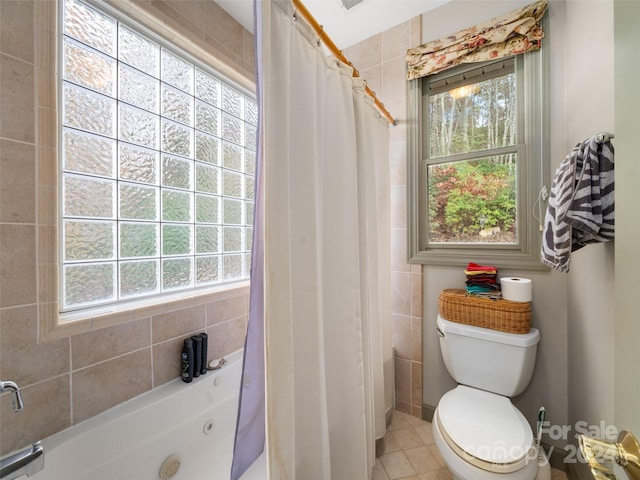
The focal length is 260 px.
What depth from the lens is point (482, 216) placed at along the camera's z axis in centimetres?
161

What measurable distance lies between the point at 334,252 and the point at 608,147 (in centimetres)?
93

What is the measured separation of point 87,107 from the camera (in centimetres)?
112

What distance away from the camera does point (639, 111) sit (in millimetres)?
377

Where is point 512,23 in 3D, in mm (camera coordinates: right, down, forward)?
(1068, -1201, 1418)

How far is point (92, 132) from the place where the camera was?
3.73 feet

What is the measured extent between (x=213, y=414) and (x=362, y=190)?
1.41 metres

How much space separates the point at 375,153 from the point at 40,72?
141 centimetres

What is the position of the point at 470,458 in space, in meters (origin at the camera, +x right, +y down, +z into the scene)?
(0.56, 0.82, 0.96)

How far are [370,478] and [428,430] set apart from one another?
587 millimetres

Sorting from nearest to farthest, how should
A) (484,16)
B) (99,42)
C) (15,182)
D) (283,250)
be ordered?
1. (283,250)
2. (15,182)
3. (99,42)
4. (484,16)

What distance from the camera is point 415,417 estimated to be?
1740mm

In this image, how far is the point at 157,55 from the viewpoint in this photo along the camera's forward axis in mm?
1364

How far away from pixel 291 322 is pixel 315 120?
0.69 meters

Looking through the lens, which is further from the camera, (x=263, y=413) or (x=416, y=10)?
(x=416, y=10)

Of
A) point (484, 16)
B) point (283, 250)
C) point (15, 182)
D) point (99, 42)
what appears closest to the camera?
point (283, 250)

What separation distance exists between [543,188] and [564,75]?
588mm

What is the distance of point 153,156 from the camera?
1.35 meters

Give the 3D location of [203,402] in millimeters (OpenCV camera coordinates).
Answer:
(-610, 851, 1339)

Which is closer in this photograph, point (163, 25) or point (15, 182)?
point (15, 182)

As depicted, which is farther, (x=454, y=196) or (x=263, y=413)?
(x=454, y=196)

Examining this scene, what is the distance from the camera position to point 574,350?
4.09 feet

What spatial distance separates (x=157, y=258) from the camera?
1373mm
